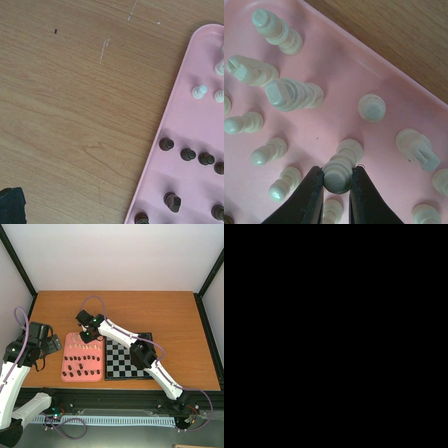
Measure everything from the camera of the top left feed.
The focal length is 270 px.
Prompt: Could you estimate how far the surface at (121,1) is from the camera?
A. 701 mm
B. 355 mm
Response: B. 355 mm

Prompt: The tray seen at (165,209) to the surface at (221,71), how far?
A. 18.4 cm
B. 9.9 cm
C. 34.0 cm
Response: A. 18.4 cm

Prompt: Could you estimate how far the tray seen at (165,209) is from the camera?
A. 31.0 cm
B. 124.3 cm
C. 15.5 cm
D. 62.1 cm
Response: A. 31.0 cm

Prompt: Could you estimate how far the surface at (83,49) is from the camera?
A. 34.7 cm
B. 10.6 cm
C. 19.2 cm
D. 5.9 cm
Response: A. 34.7 cm

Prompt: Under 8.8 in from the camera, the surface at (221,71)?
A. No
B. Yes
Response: A. No

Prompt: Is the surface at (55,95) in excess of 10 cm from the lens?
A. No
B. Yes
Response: B. Yes

